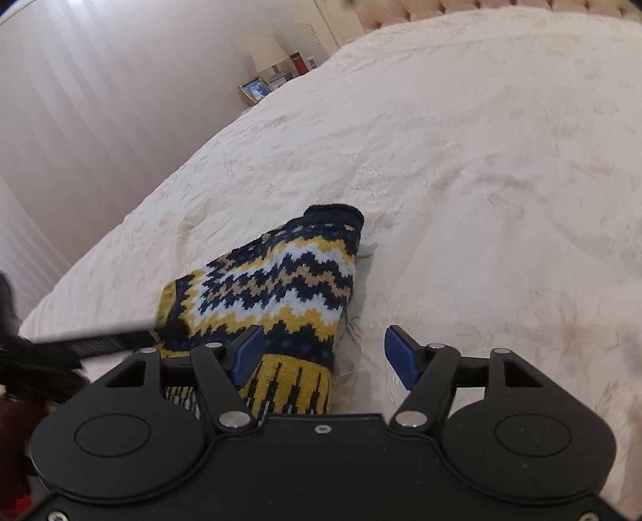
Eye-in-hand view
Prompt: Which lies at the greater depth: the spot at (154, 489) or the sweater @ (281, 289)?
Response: The sweater @ (281, 289).

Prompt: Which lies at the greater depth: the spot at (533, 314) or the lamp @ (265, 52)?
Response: The lamp @ (265, 52).

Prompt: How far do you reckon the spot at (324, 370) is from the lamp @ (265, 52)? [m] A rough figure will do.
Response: 1.73 m.

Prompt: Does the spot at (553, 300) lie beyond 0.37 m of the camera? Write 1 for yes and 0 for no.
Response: 0

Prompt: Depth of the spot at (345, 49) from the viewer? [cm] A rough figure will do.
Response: 88 cm.

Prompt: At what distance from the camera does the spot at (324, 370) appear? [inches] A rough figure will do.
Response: 7 in.

